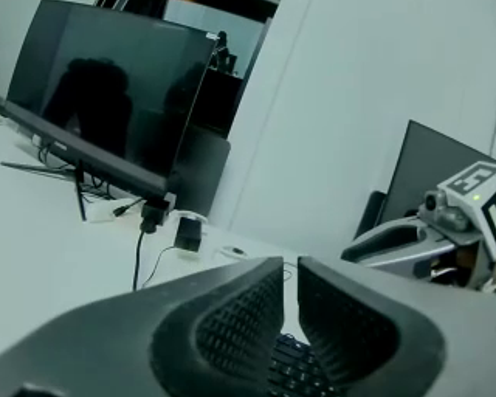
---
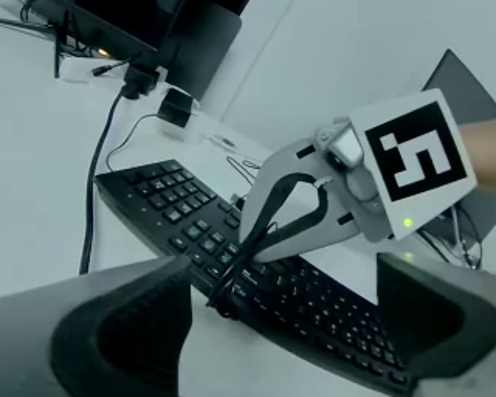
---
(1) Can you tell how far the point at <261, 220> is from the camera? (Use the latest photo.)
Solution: Approximately 8.3 inches
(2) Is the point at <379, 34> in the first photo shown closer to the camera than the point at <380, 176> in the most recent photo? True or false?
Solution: False
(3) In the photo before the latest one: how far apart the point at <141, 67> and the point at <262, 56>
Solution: Approximately 15.4 inches
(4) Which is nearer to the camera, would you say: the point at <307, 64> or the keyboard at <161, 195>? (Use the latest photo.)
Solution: The keyboard at <161, 195>
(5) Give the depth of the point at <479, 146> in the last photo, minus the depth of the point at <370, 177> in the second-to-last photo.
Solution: -23.2 inches
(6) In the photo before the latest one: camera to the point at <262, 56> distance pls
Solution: Approximately 25.7 inches
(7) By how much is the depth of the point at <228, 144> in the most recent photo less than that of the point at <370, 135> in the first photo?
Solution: 7.6 inches
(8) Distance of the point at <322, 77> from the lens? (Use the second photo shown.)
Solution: Approximately 23.0 inches
